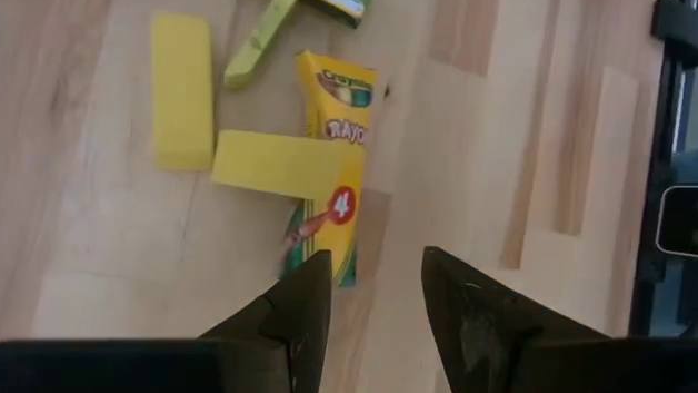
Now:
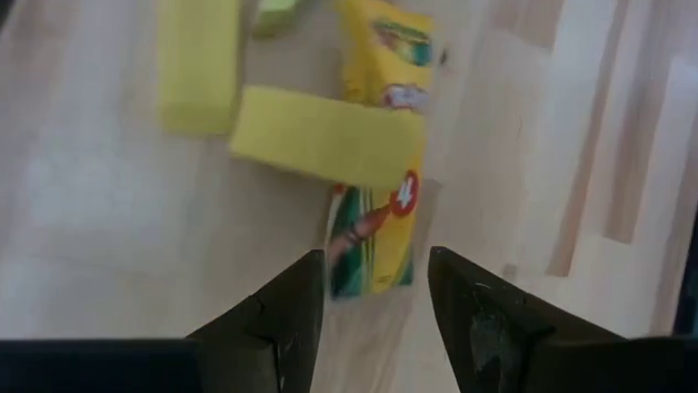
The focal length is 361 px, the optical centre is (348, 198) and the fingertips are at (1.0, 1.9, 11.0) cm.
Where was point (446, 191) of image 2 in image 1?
[397, 200]
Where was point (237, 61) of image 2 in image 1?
[213, 113]
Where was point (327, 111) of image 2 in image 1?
[284, 145]
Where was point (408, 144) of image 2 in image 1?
[343, 166]
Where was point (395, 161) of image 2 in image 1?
[330, 182]
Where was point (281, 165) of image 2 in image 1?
[250, 189]
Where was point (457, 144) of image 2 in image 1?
[403, 160]
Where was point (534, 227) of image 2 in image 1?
[482, 226]
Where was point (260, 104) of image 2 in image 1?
[232, 143]
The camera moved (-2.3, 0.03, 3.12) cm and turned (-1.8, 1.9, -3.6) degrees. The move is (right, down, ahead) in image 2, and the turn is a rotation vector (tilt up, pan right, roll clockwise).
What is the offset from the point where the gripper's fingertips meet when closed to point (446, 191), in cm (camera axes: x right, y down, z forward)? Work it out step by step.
Same point in image 1: (397, 200)
Lens distortion: small
Without the rotation = (397, 200) rotated by (1.8, -1.9, 3.6) degrees = (385, 191)
Disparity in x = 385 - 446 = -61 px
Pixels from centre = 385 - 348 = 37 px
Depth = (focal length * move right - pixels from centre * move ahead) / disparity = (361 * (-2.3) - 37 * 3.12) / (-61) = (-830.3 - 115.44) / (-61) = -945.74 / (-61) = 15.5 cm
Right of the camera = (x - centre x) * depth / focal length = (446 - 348) * 15.5 / 361 = 4.2 cm
Down from the camera = (y - centre y) * depth / focal length = (191 - 198) * 15.5 / 361 = -0.3 cm
From the fingertips = (right, down, depth) - fingertips = (4.2, -0.3, 15.5) - (1.0, 1.9, 11.0) = (3.2, -2.2, 4.5) cm
Between the fingers? no
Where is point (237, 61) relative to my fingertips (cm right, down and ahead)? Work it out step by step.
Same point in image 1: (213, 113)
Lens distortion: small
Without the rotation = (213, 113) rotated by (1.8, -1.9, 3.6) degrees = (204, 91)
Disparity in x = 204 - 237 = -33 px
Pixels from centre = 204 - 348 = -144 px
Depth = (focal length * move right - pixels from centre * move ahead) / disparity = (361 * (-2.3) - (-144) * 3.12) / (-33) = (-830.3 - (-449.28)) / (-33) = -381.02 / (-33) = 11.5 cm
Right of the camera = (x - centre x) * depth / focal length = (237 - 348) * 11.5 / 361 = -3.5 cm
Down from the camera = (y - centre y) * depth / focal length = (61 - 198) * 11.5 / 361 = -4.4 cm
From the fingertips = (right, down, depth) - fingertips = (-3.5, -4.4, 11.5) - (1.0, 1.9, 11.0) = (-4.5, -6.3, 0.5) cm
Between the fingers? no
